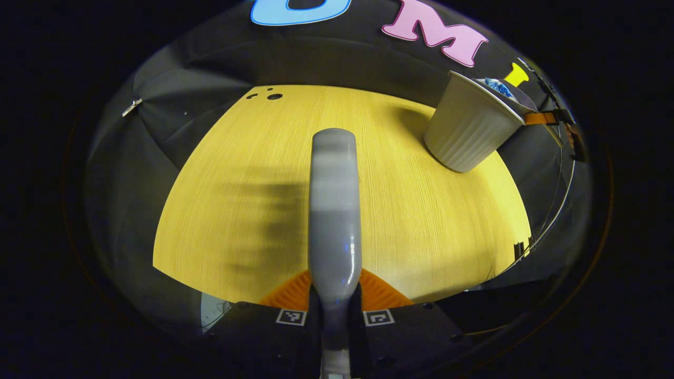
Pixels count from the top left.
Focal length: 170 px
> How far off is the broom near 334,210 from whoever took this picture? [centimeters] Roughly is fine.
About 12 cm.
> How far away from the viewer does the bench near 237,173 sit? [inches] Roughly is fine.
About 11 in.
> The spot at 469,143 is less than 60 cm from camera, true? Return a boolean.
True
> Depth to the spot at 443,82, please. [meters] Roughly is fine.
About 0.42 m.
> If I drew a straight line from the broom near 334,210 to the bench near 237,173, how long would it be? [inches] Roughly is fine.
About 10 in.
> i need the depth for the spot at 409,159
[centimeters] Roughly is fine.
About 35 cm.
